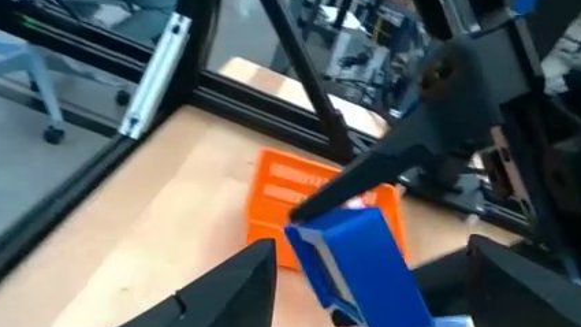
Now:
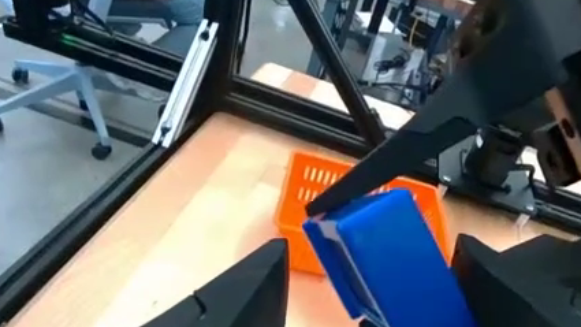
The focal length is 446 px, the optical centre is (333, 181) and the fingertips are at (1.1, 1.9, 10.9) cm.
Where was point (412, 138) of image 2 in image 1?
[380, 160]
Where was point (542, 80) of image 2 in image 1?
[485, 119]
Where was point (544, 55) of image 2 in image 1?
[487, 100]
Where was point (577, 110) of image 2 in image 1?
[512, 141]
